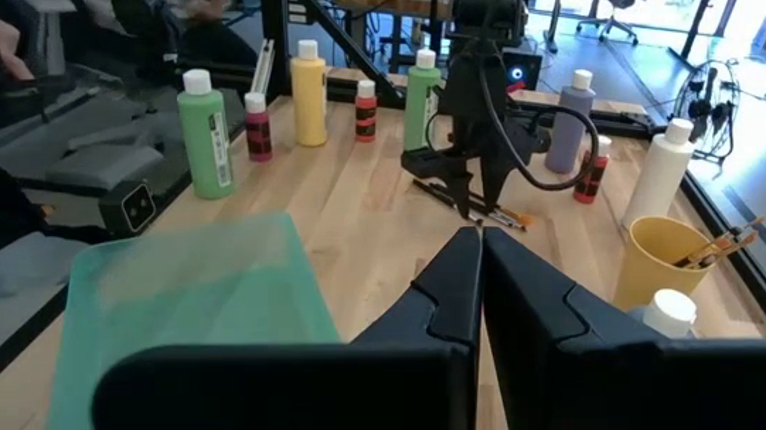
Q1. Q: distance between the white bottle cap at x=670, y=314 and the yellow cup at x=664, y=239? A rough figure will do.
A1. I get 21 centimetres.

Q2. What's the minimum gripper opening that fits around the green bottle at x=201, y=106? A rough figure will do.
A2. That'd be about 5 centimetres.

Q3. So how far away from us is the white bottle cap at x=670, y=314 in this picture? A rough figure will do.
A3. Roughly 28 centimetres.

